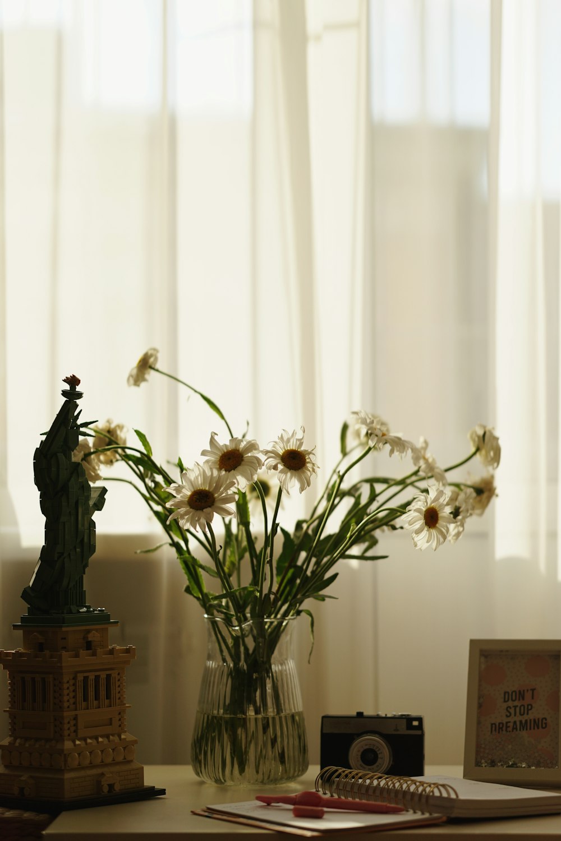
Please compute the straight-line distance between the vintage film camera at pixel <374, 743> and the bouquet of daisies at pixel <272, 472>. About 0.32 m, straight-line.
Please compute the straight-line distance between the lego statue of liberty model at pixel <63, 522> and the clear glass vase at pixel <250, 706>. About 0.27 m, straight-line.
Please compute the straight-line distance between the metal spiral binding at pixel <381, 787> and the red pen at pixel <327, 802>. About 0.06 m, straight-line.
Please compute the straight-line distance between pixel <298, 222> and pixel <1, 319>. About 0.38 m, straight-line.
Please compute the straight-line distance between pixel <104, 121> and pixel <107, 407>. About 0.35 m, straight-line.
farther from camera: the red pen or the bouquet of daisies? The bouquet of daisies is more distant.
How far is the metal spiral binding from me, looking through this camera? Close to 1.38 m.
